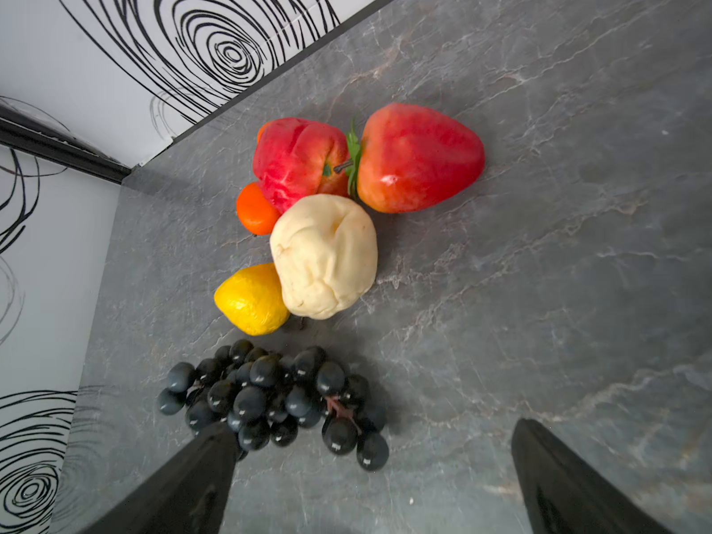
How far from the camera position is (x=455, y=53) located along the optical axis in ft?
0.668

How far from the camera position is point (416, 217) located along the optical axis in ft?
0.654

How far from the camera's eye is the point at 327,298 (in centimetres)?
17.5

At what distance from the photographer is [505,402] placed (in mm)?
148

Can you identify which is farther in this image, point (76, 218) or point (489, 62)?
point (76, 218)

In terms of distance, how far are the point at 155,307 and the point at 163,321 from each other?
0.112ft

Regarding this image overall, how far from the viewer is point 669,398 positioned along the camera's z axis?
113 millimetres

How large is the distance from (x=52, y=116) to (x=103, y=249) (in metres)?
0.226

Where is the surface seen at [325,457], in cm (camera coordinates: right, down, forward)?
(-2.0, 12.3, 20.9)

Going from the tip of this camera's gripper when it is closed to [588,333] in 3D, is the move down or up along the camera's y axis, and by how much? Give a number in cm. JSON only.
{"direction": "up", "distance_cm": 2.1}

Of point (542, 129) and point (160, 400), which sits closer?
point (542, 129)

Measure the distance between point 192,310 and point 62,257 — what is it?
42.5 cm

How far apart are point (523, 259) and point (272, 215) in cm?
19.5

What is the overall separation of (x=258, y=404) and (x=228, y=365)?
75mm

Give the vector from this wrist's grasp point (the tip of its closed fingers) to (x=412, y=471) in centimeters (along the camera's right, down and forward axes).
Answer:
(2.7, 6.0, 7.6)

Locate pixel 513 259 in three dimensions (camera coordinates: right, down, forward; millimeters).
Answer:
(87, -4, 158)

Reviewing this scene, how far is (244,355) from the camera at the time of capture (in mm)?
237

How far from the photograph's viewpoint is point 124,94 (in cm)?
47.2

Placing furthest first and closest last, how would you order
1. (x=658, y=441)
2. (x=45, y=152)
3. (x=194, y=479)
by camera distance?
1. (x=45, y=152)
2. (x=658, y=441)
3. (x=194, y=479)

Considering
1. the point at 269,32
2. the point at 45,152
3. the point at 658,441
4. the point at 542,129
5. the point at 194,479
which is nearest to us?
the point at 194,479

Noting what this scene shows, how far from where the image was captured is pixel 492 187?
17.2 centimetres

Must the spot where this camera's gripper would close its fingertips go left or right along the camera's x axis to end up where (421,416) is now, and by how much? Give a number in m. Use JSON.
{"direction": "right", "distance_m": 0.032}

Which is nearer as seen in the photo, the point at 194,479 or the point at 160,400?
the point at 194,479

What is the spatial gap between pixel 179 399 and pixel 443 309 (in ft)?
0.658

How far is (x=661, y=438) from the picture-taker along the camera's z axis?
11.3 centimetres

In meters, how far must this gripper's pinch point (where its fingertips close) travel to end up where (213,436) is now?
0.048

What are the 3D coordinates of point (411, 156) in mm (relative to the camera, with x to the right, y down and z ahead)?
(31, -56, 161)
